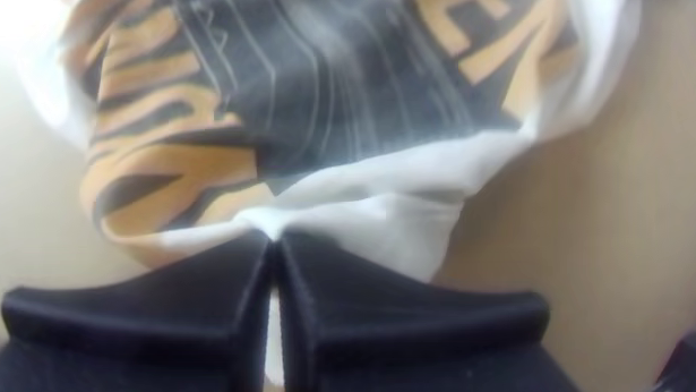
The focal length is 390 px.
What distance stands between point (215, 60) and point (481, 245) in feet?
0.625

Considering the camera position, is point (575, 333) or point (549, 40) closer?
point (549, 40)

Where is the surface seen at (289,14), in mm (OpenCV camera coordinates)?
(-33, -109, 214)

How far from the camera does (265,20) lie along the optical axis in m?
0.213

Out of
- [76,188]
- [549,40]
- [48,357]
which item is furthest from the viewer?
[76,188]

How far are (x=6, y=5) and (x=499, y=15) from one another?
426 millimetres

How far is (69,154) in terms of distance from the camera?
0.222 m

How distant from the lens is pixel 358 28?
7.80 inches

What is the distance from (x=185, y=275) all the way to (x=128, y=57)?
0.193m

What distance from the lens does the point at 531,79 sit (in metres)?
0.181

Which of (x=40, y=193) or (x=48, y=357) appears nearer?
(x=48, y=357)

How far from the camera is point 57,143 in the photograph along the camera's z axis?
222 mm

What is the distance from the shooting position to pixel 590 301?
8.90 inches

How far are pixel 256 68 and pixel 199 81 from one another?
3.3cm

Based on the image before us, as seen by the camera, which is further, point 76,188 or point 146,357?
point 76,188

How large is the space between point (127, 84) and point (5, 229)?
0.568 feet

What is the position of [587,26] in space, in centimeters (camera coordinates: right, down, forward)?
(16.6, -10.1, 20.5)

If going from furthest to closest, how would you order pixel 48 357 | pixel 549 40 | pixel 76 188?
pixel 76 188 > pixel 549 40 > pixel 48 357

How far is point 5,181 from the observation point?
0.720 feet

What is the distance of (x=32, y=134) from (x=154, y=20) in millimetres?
137

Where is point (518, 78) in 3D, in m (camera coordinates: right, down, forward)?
(0.092, -0.057, 0.184)

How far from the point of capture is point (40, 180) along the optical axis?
0.724 feet

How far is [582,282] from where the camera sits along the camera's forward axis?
227 mm
